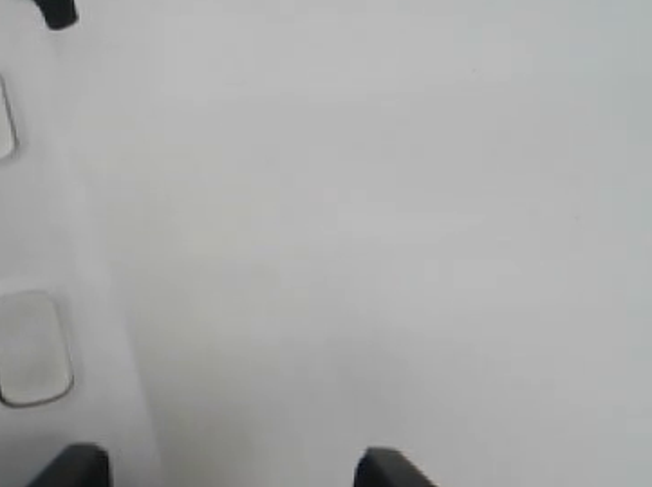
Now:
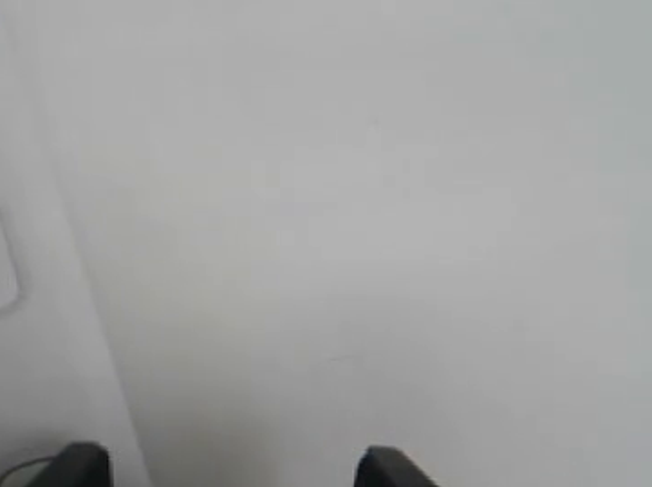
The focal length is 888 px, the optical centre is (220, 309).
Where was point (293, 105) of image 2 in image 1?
[397, 402]
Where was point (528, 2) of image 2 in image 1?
[630, 300]
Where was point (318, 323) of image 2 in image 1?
out of view
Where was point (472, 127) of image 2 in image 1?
[578, 434]
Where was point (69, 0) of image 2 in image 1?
[172, 279]
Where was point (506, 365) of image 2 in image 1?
out of view
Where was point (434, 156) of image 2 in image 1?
[540, 465]
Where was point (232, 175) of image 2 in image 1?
[334, 479]
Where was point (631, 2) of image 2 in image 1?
out of view
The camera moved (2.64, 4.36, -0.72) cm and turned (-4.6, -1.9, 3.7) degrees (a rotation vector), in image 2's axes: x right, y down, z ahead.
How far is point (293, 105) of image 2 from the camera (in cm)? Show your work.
In image 1: (397, 402)
Lens distortion: small
Corrected for the turn = (397, 402) rotated by (4.6, 1.9, -3.7) degrees = (430, 318)
Shift in y = 318 - 105 = 213 px
Pixels from centre = 318 - 309 = 9 px
Depth = (focal length * move down - pixels from centre * move ahead) / shift = (888 * 4.36 - 9 * (-0.72)) / 213 = (3871.68 - (-6.48)) / 213 = 3878.16 / 213 = 18.2 cm
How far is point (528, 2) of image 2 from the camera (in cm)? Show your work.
In image 1: (630, 300)
Lens distortion: small
Corrected for the turn = (630, 300) rotated by (4.6, 1.9, -3.7) degrees = (665, 200)
Shift in y = 200 - 2 = 198 px
Pixels from centre = 200 - 309 = -109 px
Depth = (focal length * move down - pixels from centre * move ahead) / shift = (888 * 4.36 - (-109) * (-0.72)) / 198 = (3871.68 - 78.48) / 198 = 3793.2 / 198 = 19.2 cm
